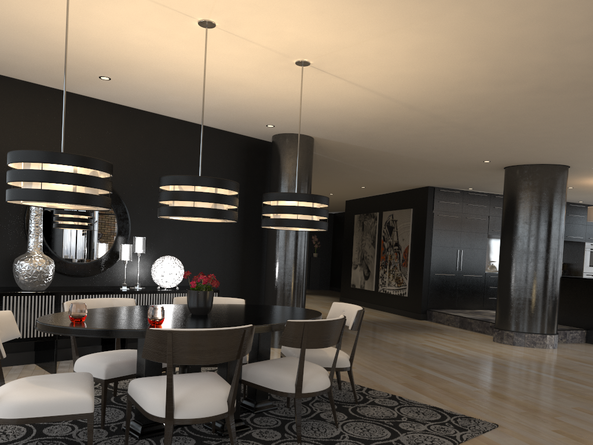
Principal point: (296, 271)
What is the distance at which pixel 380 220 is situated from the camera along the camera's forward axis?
39.7 ft

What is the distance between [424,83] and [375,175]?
16.6 feet

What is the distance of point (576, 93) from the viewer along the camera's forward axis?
4447 millimetres

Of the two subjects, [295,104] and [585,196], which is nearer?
[295,104]

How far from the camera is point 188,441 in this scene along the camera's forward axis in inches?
126

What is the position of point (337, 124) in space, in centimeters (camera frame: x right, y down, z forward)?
(48, -170, 592)

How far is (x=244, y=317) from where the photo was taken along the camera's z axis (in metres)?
3.46

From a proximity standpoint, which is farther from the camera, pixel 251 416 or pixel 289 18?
pixel 251 416

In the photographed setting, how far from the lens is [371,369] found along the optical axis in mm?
5573

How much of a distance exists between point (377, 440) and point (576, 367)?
417cm

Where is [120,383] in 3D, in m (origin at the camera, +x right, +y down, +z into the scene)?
(-1.53, 0.97, 4.44)

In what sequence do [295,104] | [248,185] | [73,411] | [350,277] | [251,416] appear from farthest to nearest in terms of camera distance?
1. [350,277]
2. [248,185]
3. [295,104]
4. [251,416]
5. [73,411]

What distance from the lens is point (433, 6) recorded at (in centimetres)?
306

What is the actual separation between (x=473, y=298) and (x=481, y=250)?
3.40 ft

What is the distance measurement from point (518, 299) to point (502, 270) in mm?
505

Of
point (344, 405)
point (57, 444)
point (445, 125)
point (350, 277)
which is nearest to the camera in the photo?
point (57, 444)

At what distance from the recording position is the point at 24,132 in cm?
490

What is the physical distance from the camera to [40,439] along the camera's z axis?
3.10 meters

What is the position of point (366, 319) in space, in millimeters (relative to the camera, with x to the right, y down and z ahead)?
(1390, 949, 10103)

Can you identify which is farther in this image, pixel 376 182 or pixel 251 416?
pixel 376 182

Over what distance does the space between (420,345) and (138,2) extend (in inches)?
224

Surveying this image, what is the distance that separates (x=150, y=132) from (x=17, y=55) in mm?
1702

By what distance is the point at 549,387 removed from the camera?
517cm
